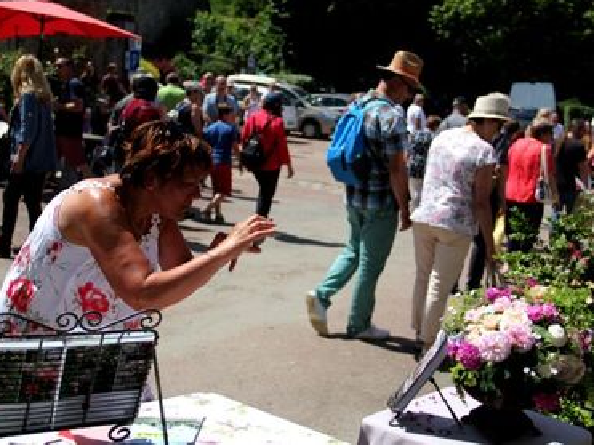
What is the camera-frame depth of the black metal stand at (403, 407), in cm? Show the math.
Edge pixels: (390, 421), (461, 423)
Real size parallel to the image plane ≈ 24.9 cm
Size in the image = √((461 - 390)² + (423 - 421)²) = 71 px
Focal length ≈ 910 px
Depth = focal length · real size / size in the image = 910 · 24.9 / 71 = 319.1 cm
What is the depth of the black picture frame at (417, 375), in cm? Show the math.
Edge pixels: (448, 338), (392, 412)
Real size parallel to the image plane ≈ 30.8 cm
Size in the image = √((448 - 392)² + (412 - 338)²) = 93 px
Depth = focal length · real size / size in the image = 910 · 30.8 / 93 = 301.4 cm
